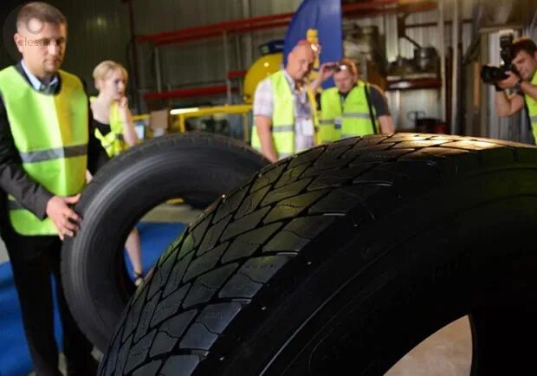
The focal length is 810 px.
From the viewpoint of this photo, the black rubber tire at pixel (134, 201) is 11 ft away.
